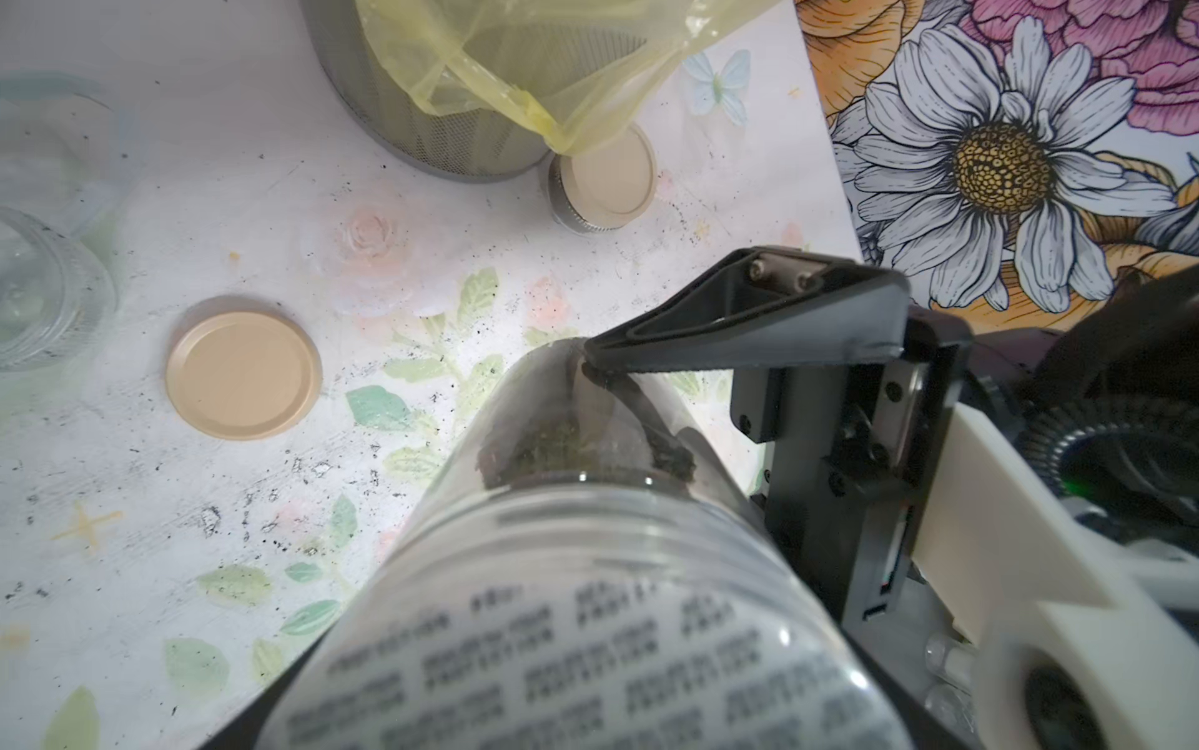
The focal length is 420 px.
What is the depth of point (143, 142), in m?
0.27
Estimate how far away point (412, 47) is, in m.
0.16
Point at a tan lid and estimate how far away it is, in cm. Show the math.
Location: (243, 365)
Opposite edges: (243, 312), (243, 439)
Span in the image = 439 - 312 = 127 px
Real span ≈ 7.8 cm
Distance = focal length · real span / span in the image = 420 · 7.8 / 127 = 25.8 cm
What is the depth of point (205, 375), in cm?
26.7
